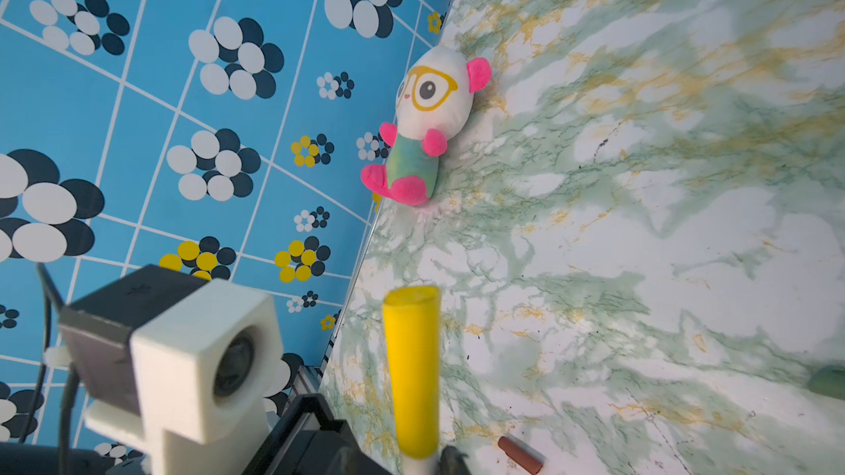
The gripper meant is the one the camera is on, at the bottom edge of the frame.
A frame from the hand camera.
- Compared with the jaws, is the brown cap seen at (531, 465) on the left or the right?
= right
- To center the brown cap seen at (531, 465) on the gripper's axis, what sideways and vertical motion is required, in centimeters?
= 12.2 right and 18.9 down
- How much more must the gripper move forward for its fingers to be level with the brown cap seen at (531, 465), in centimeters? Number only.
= 13.2
